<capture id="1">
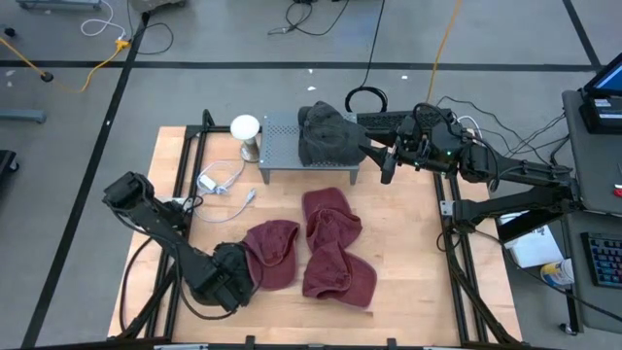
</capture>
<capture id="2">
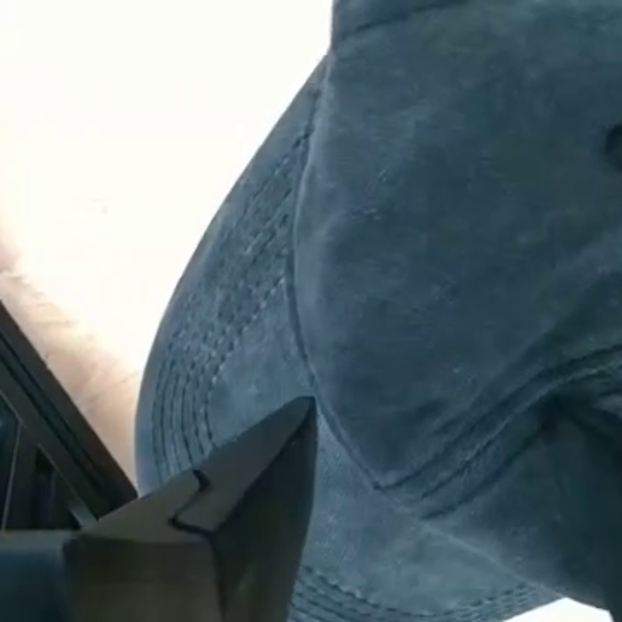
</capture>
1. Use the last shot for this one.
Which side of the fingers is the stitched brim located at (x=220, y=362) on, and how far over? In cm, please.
Left 4.5 centimetres
